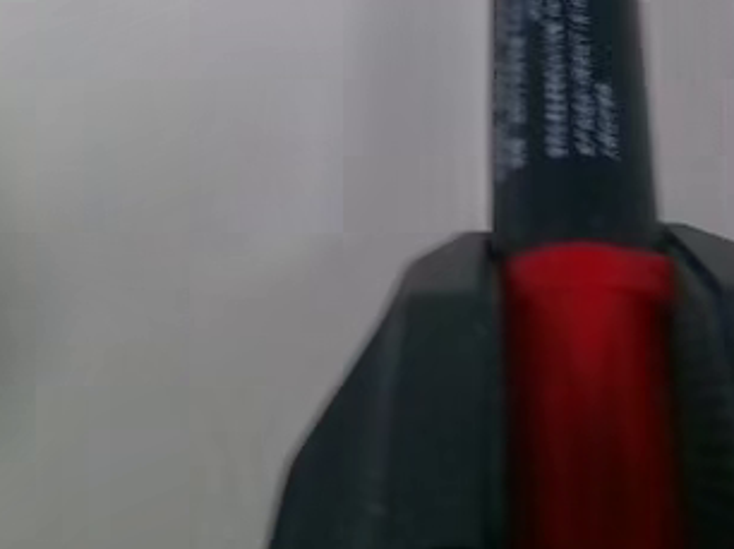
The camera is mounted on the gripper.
> Say the depth of pixel [334, 459]. Answer in a sentence.
In camera coordinates, pixel [334, 459] has a depth of 6.7 cm.
> Report the depth value at pixel [646, 99]. Answer in a sentence.
The distance between the lens and pixel [646, 99] is 9.3 cm.
> What is the depth separation between pixel [447, 444] and pixel [579, 73], the farther of the two? Answer in a sentence.
The distance from the camera to pixel [579, 73] exceeds that to pixel [447, 444] by 2.8 cm.
> If you stretched a string from pixel [646, 99] straight to pixel [334, 459], how long would it be? Answer in a sentence.
The distance from pixel [646, 99] to pixel [334, 459] is 5.1 cm.
